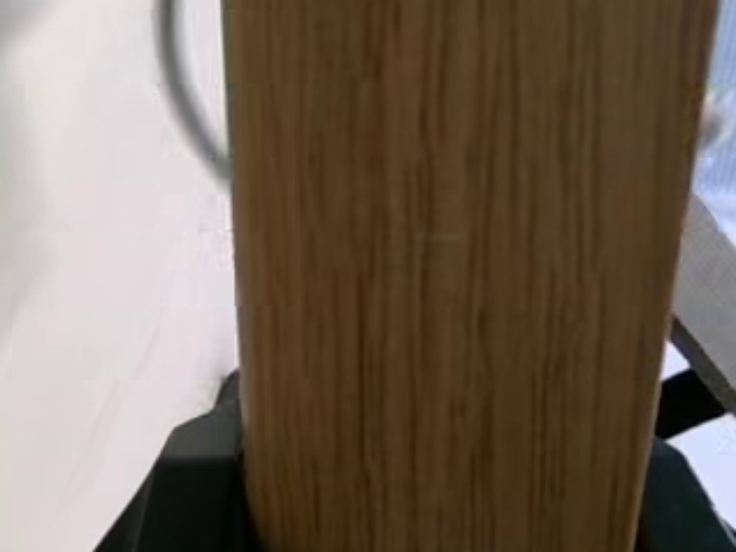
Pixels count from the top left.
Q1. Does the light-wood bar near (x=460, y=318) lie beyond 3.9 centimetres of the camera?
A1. yep

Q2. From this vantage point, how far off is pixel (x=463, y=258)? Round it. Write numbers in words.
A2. six centimetres

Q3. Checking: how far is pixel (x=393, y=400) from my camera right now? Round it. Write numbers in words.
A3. six centimetres

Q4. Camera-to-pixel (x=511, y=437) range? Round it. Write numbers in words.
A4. seven centimetres

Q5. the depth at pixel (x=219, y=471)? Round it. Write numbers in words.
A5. eight centimetres

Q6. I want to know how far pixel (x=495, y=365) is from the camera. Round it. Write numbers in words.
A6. six centimetres

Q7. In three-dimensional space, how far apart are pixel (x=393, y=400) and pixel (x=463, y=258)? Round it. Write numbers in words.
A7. one centimetre

